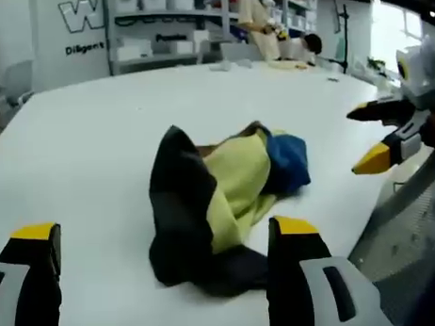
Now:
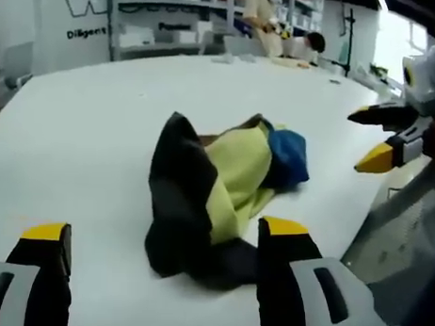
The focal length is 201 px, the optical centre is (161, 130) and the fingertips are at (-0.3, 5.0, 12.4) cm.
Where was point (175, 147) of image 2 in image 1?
[174, 160]
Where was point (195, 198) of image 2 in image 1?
[195, 209]
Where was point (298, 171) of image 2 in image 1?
[299, 174]
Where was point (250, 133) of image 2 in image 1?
[249, 141]
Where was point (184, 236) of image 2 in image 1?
[185, 246]
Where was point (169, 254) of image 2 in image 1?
[173, 264]
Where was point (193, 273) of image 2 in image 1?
[197, 282]
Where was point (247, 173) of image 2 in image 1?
[246, 182]
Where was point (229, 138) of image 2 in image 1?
[227, 148]
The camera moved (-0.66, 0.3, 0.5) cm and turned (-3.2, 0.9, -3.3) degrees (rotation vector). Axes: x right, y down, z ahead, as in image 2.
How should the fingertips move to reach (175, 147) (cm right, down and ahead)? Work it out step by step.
Same point in image 1: (174, 160)
Lens distortion: small
Without the rotation = (174, 160) rotated by (3.2, -0.9, 3.3) degrees = (169, 149)
Shift in x = 169 − 175 = -6 px, too small to triangulate
Depth by eye ≈ 21.1 cm
Right of the camera = (x − centre x) × depth ÷ focal length = (175 − 161) × 21.1 ÷ 201 = 1.5 cm
Down from the camera = (y − centre y) × depth ÷ focal length = (147 − 130) × 21.1 ÷ 201 = 1.8 cm
From the fingertips = (right, down, depth) − fingertips = (1.5, 1.8, 21.1) − (-0.3, 5.0, 12.4) = (1.8, -3.2, 8.7) cm
Between the fingers? no
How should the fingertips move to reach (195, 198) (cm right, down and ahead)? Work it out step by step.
Same point in image 1: (195, 209)
Lens distortion: small
Without the rotation = (195, 209) rotated by (3.2, -0.9, 3.3) degrees = (187, 198)
Shift in x = 187 − 195 = -8 px, too small to triangulate
Depth by eye ≈ 18.6 cm
Right of the camera ≈ 3.3 cm
Down from the camera ≈ 6.6 cm
From the fingertips = (right, down, depth) − fingertips = (3.3, 6.6, 18.6) − (-0.3, 5.0, 12.4) = (3.6, 1.6, 6.2) cm
Between the fingers? no
